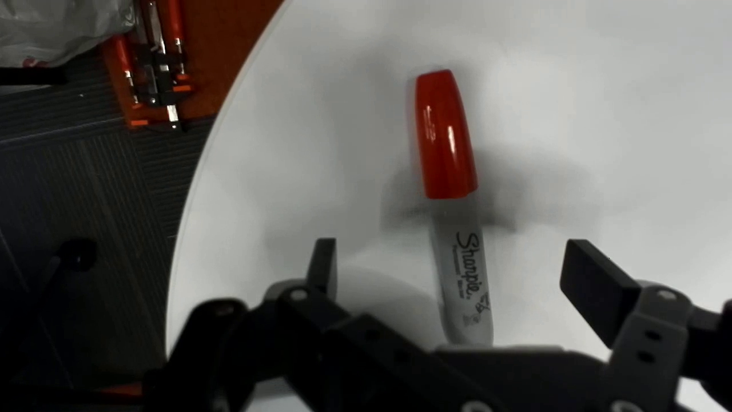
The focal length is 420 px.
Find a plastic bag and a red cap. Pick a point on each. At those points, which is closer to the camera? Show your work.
Plastic bag: at (52, 29), depth ≈ 74.0 cm
Red cap: at (443, 138), depth ≈ 16.7 cm
Comparison: 16.7 < 74.0
Answer: red cap
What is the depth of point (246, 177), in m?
0.188
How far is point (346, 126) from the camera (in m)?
0.183
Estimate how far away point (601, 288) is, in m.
0.133
